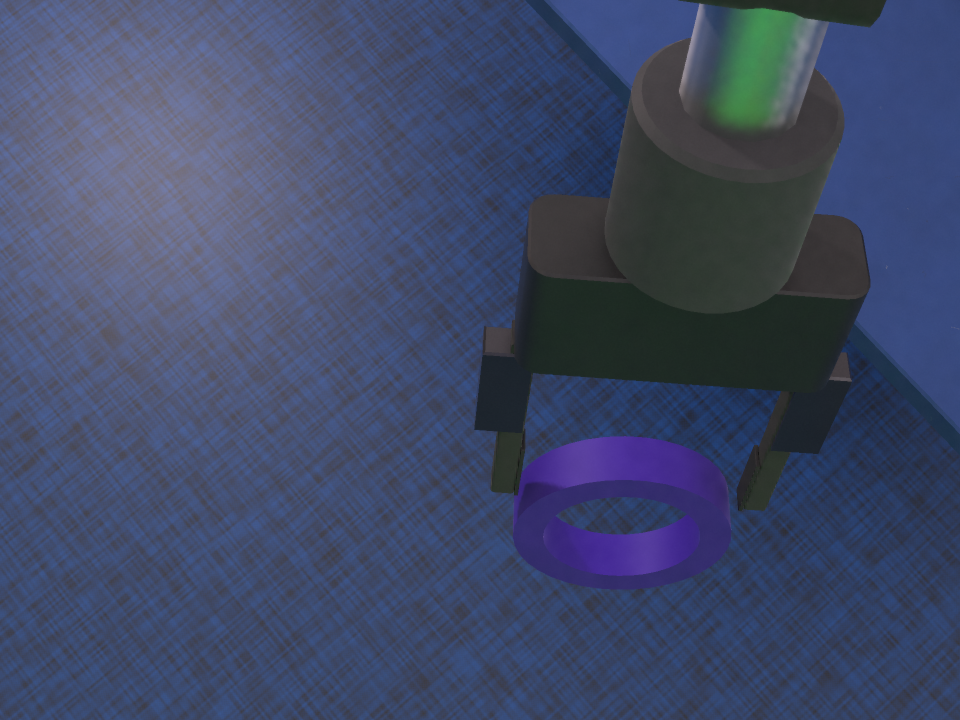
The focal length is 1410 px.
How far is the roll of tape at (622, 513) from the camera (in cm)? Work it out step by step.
Physical size ≈ 10.2 cm
Edge pixels: (513, 513), (729, 513)
Size in the image = 729 - 513 = 216 px
Depth = focal length · physical size / size in the image = 1410 · 10.2 / 216 = 66.6 cm
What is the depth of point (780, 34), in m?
0.42
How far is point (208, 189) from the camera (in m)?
1.60
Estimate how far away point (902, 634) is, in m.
1.48
